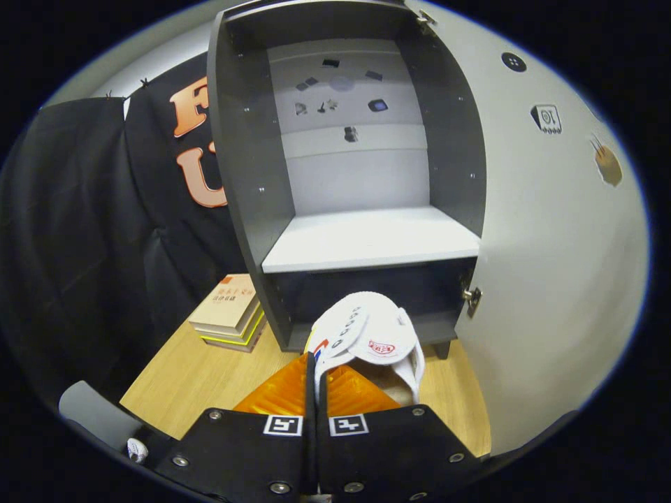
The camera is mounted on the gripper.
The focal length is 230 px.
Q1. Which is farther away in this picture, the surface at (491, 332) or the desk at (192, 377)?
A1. My answer is the desk at (192, 377).

